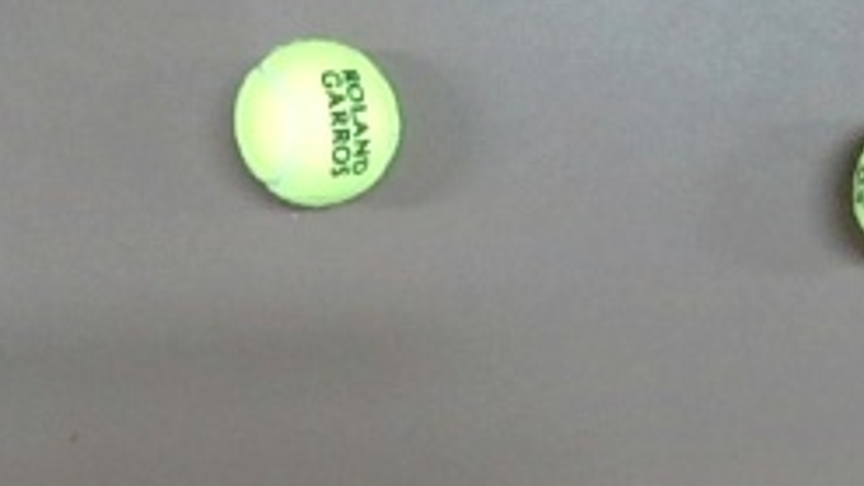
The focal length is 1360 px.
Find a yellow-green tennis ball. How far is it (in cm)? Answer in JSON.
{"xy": [320, 113], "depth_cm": 55.3}
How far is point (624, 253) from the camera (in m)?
0.62
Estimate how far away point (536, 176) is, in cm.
61.0
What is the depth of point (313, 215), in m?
0.61
